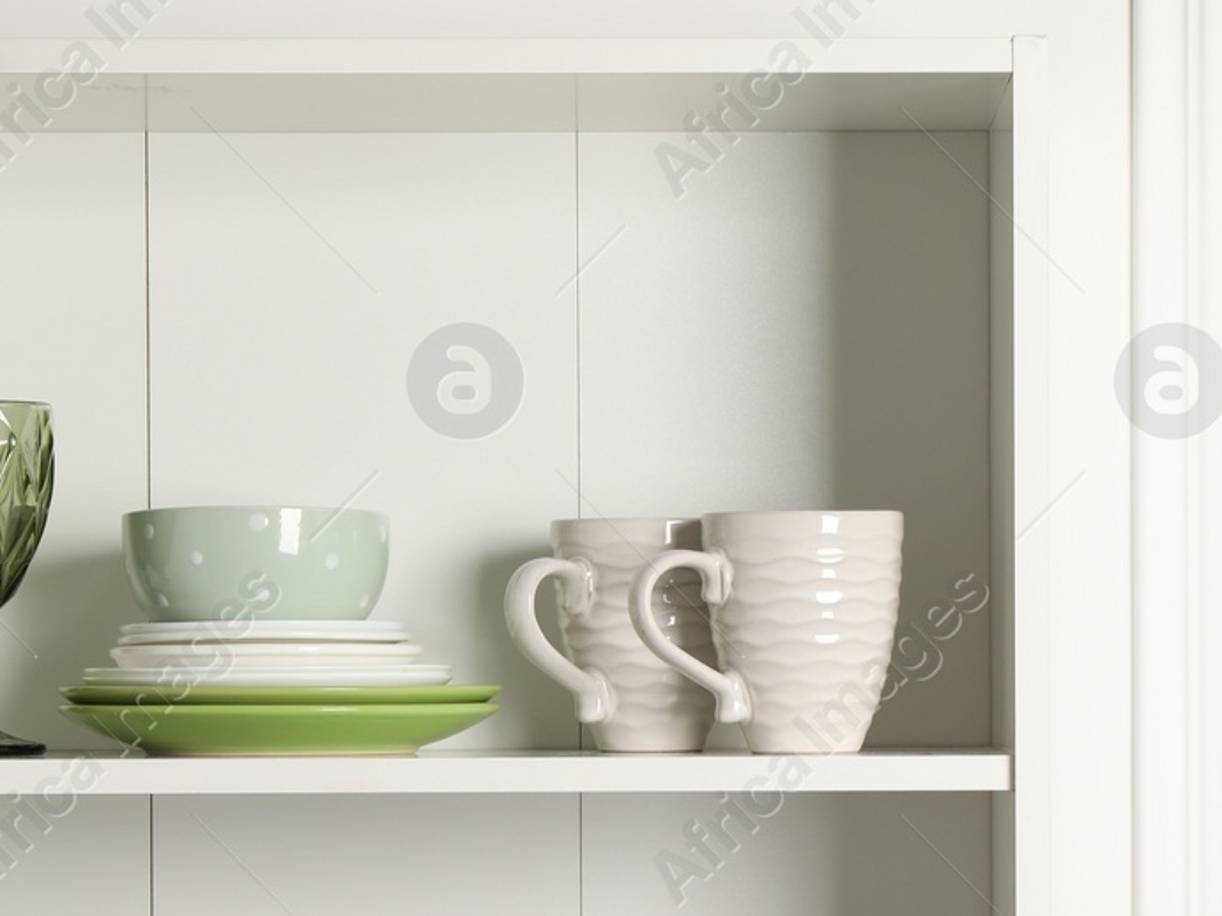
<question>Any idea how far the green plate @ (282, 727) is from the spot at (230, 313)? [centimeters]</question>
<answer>27.7 centimeters.</answer>
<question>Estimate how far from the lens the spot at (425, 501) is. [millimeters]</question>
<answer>1516 millimeters.</answer>
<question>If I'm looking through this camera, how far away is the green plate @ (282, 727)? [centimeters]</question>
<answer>135.1 centimeters.</answer>
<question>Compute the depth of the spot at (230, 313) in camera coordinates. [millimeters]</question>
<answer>1514 millimeters.</answer>
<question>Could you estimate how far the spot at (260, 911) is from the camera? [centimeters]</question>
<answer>151.2 centimeters.</answer>
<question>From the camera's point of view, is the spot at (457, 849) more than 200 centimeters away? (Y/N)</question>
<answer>N.</answer>
